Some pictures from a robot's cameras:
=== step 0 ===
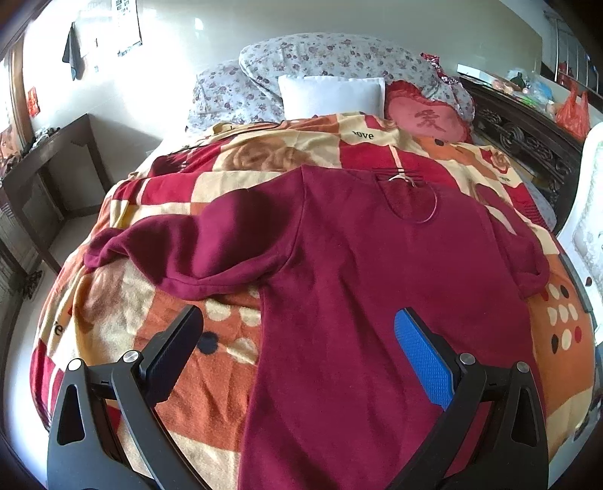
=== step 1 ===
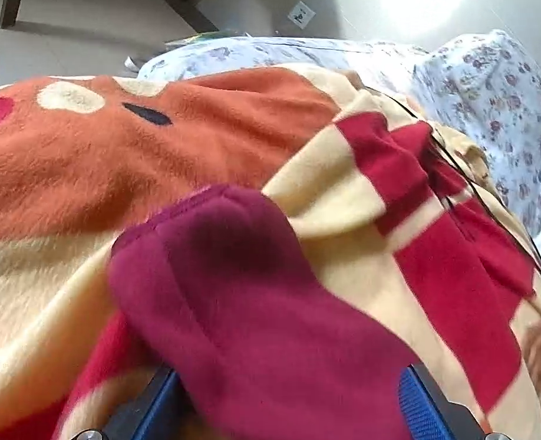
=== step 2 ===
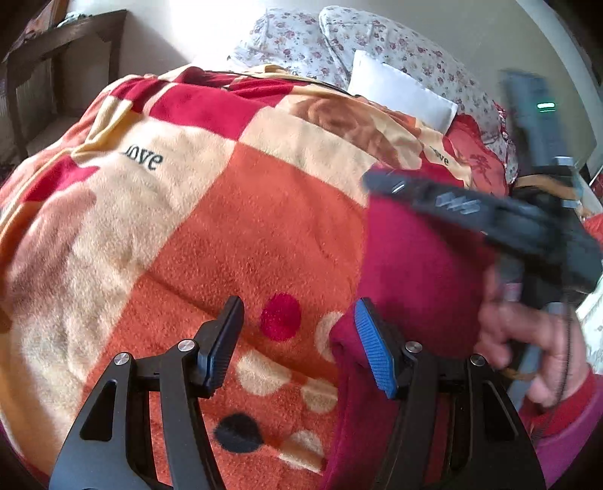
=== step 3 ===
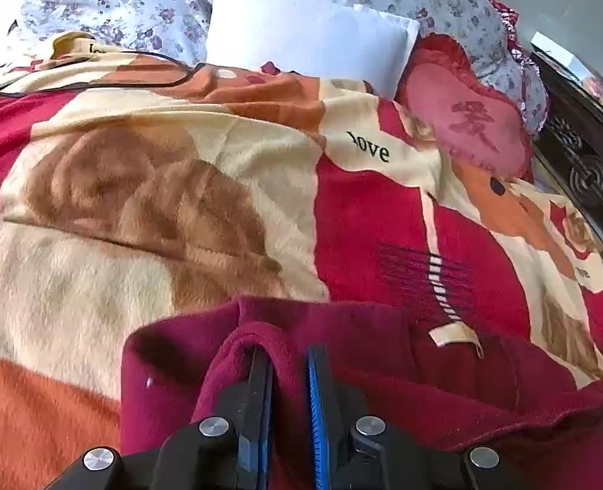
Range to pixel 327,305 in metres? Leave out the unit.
0.202

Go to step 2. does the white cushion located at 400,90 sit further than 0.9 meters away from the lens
no

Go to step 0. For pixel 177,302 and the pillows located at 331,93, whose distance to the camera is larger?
pillows located at 331,93

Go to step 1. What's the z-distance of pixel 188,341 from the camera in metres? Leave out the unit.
0.109

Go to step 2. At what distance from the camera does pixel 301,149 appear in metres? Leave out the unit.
0.194

